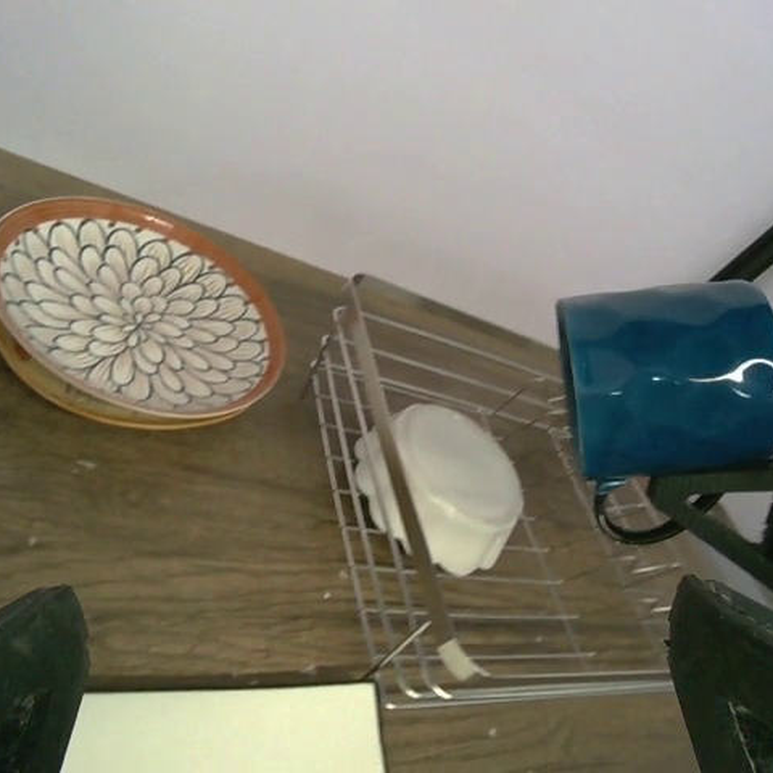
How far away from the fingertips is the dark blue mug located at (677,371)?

Close to 20.6cm.

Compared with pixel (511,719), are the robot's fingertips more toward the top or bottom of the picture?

The robot's fingertips are nearer the top of the picture than pixel (511,719).

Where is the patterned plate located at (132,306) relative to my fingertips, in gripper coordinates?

Go 17.6cm left, 6.5cm down and 37.0cm forward.

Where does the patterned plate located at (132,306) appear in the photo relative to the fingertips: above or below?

In the photo, the patterned plate located at (132,306) is above the fingertips.

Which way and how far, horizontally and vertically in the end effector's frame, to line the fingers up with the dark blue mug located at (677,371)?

It's 12.2cm right and 2.8cm down in the gripper's frame.

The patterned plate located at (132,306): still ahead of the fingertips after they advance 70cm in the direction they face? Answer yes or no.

No

